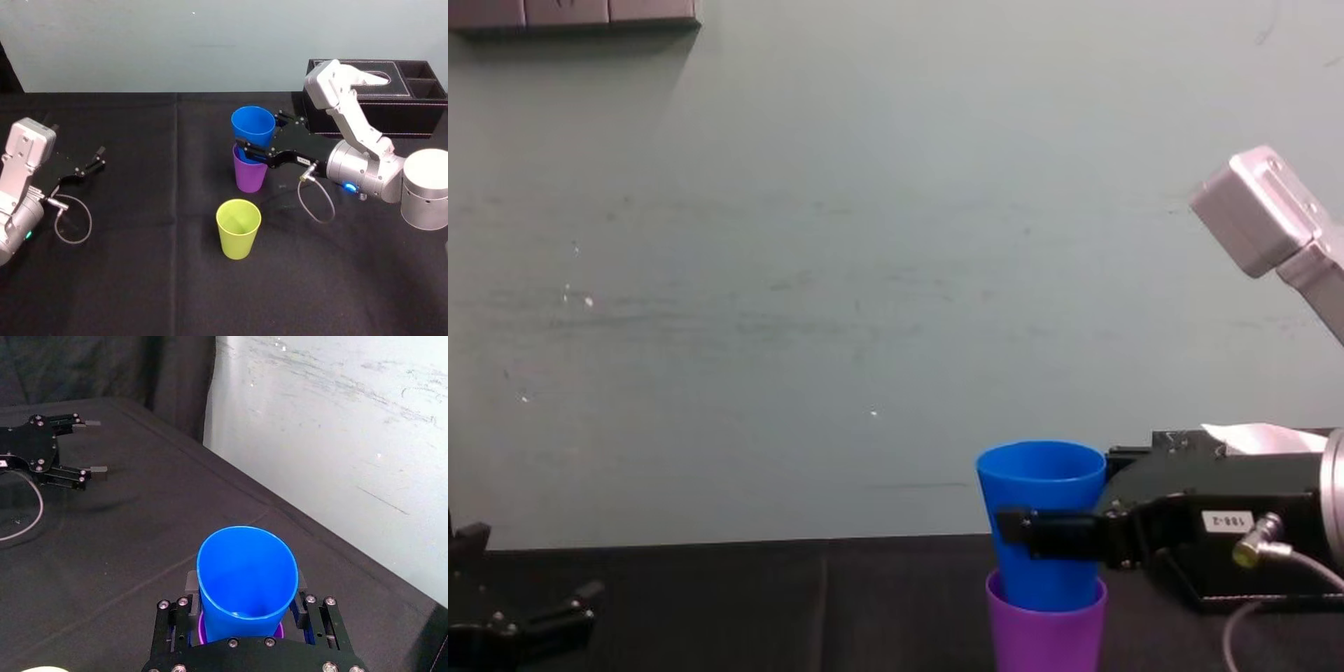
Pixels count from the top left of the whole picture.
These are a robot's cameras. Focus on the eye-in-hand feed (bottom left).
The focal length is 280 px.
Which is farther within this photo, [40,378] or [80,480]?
[40,378]

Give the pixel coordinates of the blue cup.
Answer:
(246, 581)

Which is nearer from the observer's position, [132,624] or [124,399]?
[132,624]

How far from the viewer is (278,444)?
2.581 feet

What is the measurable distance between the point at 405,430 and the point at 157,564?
1.721ft

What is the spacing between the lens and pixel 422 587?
1.992 ft

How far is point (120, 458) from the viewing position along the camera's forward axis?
51.7 centimetres

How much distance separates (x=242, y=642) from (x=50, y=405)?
0.753 metres

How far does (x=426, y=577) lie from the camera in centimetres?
59.5

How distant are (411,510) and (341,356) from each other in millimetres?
358

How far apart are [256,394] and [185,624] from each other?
2.495ft

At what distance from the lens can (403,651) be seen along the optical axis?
29.1 centimetres

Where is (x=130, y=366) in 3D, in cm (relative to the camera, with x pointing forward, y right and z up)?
(73.2, -25.5, 38.0)

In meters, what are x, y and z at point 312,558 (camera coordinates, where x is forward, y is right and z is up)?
(0.380, 0.118, -0.069)

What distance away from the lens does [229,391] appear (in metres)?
0.866

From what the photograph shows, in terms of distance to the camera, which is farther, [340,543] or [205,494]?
[205,494]

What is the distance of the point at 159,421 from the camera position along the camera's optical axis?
67.4 centimetres

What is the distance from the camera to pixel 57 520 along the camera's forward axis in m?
0.373
